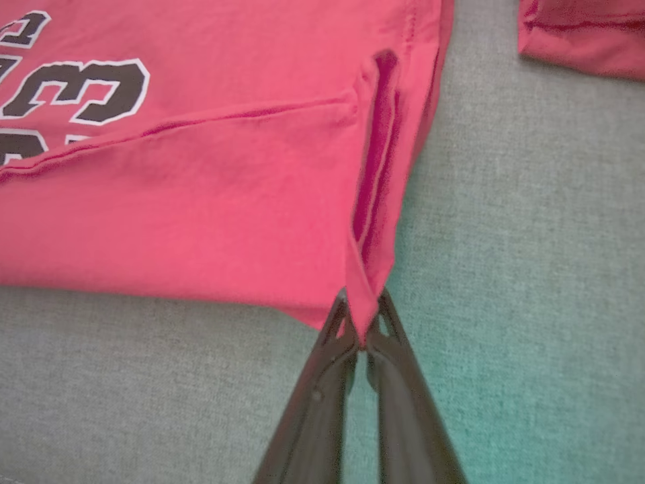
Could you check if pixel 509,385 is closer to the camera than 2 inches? No.
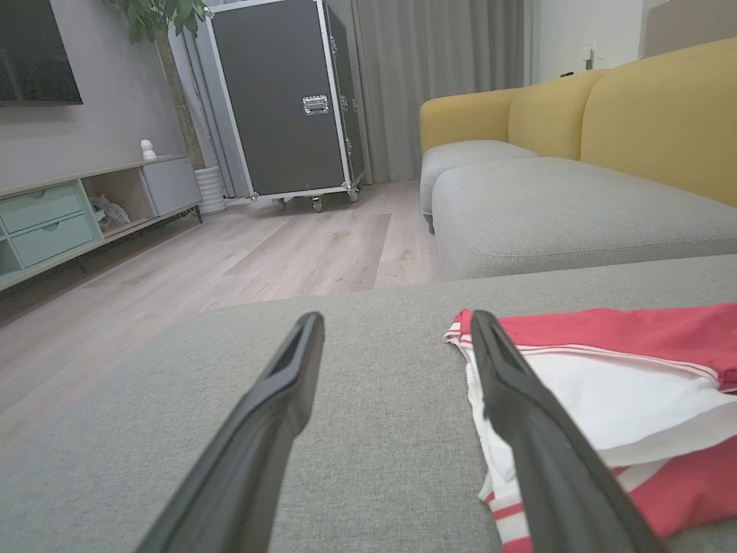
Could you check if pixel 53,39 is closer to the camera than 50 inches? No.
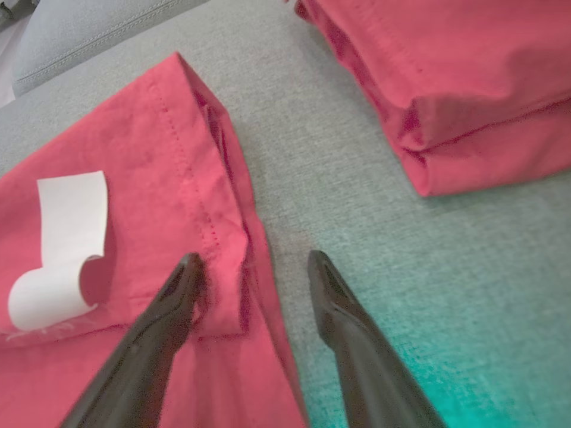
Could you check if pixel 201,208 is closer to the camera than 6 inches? Yes.
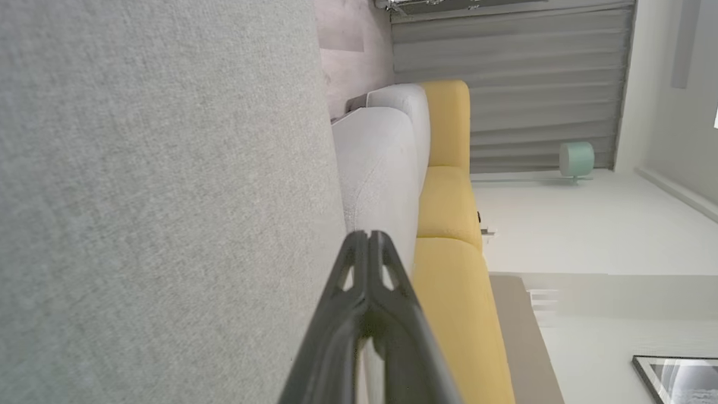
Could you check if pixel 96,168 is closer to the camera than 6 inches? Yes.
